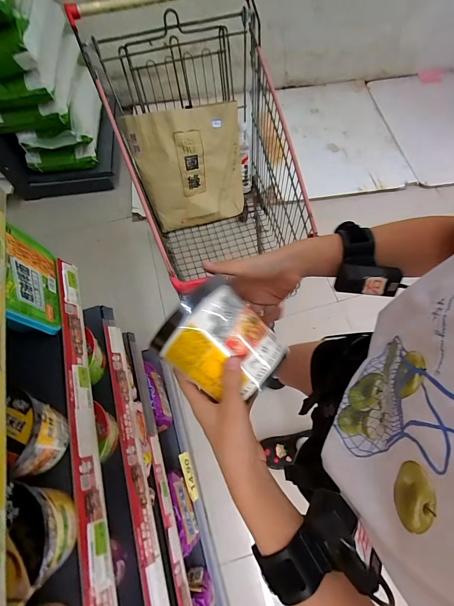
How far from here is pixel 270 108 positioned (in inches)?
33.08

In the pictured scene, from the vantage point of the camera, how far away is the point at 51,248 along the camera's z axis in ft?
6.24

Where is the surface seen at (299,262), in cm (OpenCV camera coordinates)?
(8.7, -4.8, 36.2)

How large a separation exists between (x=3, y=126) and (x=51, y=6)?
0.60m

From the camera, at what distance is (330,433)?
30.4 cm

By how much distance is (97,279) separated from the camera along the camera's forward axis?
1.67 meters

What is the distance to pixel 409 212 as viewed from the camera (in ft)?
5.60

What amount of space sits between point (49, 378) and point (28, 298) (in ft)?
0.45

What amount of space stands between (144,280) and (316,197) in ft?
3.52

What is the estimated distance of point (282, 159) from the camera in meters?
0.82

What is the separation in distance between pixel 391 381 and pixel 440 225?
7.90 inches

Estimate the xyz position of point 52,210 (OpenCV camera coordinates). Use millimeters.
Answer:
(-1027, -545, 1784)

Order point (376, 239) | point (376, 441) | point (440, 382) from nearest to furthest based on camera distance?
1. point (440, 382)
2. point (376, 441)
3. point (376, 239)

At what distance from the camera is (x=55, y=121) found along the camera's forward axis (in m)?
1.39

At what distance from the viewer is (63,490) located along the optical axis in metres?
0.44

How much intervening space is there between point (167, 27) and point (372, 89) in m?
1.76

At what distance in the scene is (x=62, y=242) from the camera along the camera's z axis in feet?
6.27

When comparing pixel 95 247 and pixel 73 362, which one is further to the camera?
pixel 95 247

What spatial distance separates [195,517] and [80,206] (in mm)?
1691

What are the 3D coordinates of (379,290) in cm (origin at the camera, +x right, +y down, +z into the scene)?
(16.9, -1.4, 33.6)

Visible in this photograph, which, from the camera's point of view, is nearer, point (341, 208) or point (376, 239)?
point (376, 239)

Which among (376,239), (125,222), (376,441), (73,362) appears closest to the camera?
(376,441)

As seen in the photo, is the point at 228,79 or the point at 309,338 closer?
the point at 228,79
